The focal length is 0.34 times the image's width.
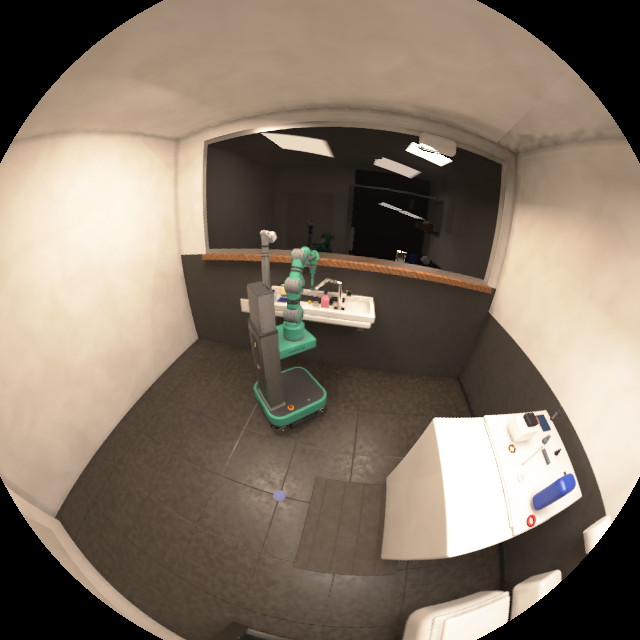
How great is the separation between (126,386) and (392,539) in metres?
2.608

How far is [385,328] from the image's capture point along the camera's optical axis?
2.137m

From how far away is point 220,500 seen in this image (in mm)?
1036

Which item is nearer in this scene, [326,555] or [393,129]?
[326,555]

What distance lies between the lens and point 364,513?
3.379ft

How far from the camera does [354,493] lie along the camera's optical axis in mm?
1176

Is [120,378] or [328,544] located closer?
[328,544]

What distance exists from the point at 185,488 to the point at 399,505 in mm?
1509

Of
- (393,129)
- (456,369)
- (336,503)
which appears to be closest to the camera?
(336,503)

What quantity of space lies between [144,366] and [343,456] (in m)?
2.222

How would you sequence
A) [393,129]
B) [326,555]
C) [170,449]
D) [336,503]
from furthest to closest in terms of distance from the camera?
[170,449] → [393,129] → [336,503] → [326,555]

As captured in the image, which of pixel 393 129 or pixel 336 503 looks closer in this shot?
pixel 336 503

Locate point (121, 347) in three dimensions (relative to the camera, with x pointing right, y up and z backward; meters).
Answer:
(-1.946, -0.270, -1.454)

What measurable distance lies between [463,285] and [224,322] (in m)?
2.682

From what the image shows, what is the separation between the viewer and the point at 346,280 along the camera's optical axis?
77.77 inches

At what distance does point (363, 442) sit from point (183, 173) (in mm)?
3279

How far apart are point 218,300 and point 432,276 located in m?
2.313

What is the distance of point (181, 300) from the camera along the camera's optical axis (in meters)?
2.322

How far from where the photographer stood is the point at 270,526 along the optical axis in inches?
36.66

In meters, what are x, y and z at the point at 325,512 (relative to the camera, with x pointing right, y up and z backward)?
(0.037, -1.309, -1.045)

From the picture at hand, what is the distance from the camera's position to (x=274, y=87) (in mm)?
853

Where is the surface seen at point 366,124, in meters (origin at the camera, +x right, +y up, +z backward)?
(0.386, 1.624, -1.228)

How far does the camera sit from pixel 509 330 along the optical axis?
1.411 meters
